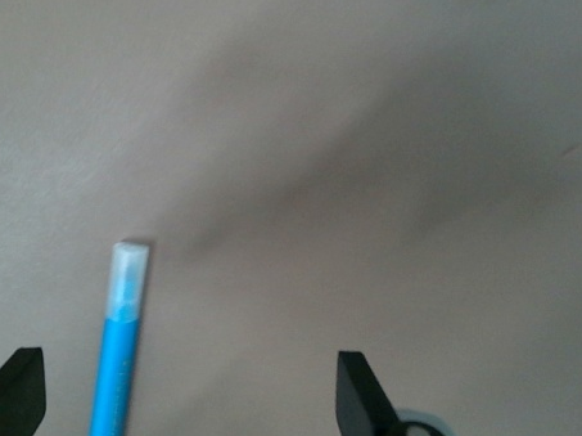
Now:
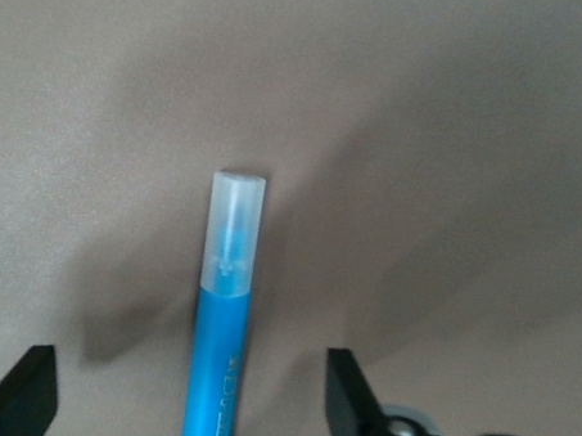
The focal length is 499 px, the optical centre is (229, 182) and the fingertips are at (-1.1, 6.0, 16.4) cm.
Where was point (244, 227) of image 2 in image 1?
[133, 279]
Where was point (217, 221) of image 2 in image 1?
[115, 276]
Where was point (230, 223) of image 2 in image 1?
[123, 277]
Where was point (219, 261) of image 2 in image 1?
[116, 300]
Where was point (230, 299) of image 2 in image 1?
[124, 323]
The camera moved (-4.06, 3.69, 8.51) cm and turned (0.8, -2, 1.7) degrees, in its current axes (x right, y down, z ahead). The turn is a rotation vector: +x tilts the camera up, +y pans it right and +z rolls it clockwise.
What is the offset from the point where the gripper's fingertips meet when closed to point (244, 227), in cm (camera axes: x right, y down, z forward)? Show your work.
In image 1: (133, 279)
Lens distortion: small
With the camera's turn undone = (133, 279) rotated by (-0.8, 2, -1.7) degrees = (154, 288)
Shift in x = 154 - 244 = -90 px
Pixels from centre = 154 - 229 = -75 px
Depth = (focal length * move right - pixels from centre * move ahead) / shift = (499 * (-4.06) - (-75) * 8.51) / (-90) = (-2025.94 - (-638.25)) / (-90) = -1387.69 / (-90) = 15.4 cm
Right of the camera = (x - centre x) * depth / focal length = (244 - 229) * 15.4 / 499 = 0.5 cm
Down from the camera = (y - centre y) * depth / focal length = (227 - 182) * 15.4 / 499 = 1.4 cm
Offset = (right, down, depth) - fingertips = (0.5, 1.4, 15.4) - (-1.1, 6.0, 16.4) = (1.6, -4.6, -1.0) cm
Between the fingers? no
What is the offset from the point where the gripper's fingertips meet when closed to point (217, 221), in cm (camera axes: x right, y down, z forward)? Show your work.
In image 1: (115, 276)
Lens distortion: small
With the camera's turn undone = (115, 276) rotated by (-0.8, 2, -1.7) degrees = (136, 286)
Shift in x = 136 - 217 = -81 px
Pixels from centre = 136 - 229 = -93 px
Depth = (focal length * move right - pixels from centre * move ahead) / shift = (499 * (-4.06) - (-93) * 8.51) / (-81) = (-2025.94 - (-791.43)) / (-81) = -1234.51 / (-81) = 15.2 cm
Right of the camera = (x - centre x) * depth / focal length = (217 - 229) * 15.2 / 499 = -0.4 cm
Down from the camera = (y - centre y) * depth / focal length = (221 - 182) * 15.2 / 499 = 1.2 cm
Offset = (right, down, depth) - fingertips = (-0.4, 1.2, 15.2) - (-1.1, 6.0, 16.4) = (0.7, -4.8, -1.2) cm
Between the fingers? no
